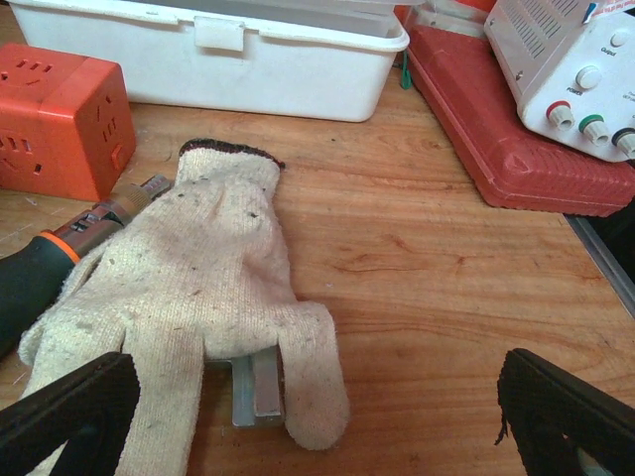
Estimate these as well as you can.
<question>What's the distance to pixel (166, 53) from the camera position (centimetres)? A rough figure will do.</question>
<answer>Its depth is about 26 centimetres.</answer>
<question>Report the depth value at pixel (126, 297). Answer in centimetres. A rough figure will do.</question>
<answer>Looks like 15 centimetres.</answer>
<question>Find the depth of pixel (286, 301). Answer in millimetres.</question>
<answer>Pixel (286, 301) sits about 166 millimetres away.</answer>
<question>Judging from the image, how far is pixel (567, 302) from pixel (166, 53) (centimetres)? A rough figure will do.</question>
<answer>Approximately 30 centimetres.</answer>
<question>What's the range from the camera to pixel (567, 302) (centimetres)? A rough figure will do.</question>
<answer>It's 23 centimetres away.</answer>
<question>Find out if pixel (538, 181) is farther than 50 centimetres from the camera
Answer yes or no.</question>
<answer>No</answer>
